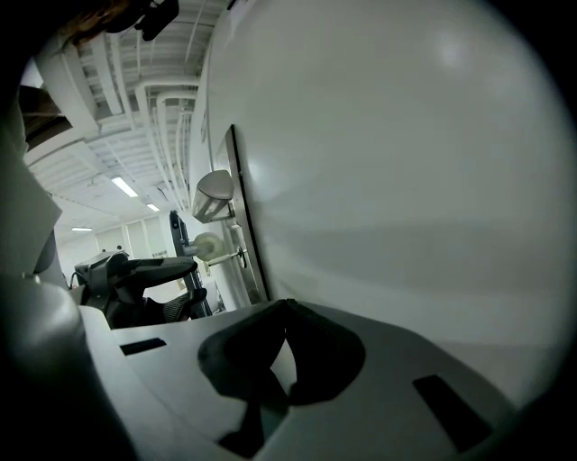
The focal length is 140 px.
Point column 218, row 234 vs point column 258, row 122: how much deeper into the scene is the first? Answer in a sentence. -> The range offset of point column 218, row 234 beyond point column 258, row 122 is 44.6 centimetres.
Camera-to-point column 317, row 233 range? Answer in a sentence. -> The estimated depth of point column 317, row 233 from the camera is 10.1 centimetres.
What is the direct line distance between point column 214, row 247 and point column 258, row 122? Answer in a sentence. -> The actual distance between point column 214, row 247 and point column 258, row 122 is close to 51.9 centimetres.
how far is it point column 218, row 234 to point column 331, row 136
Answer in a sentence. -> A string stretched from point column 218, row 234 to point column 331, row 136 would measure 60.2 centimetres.
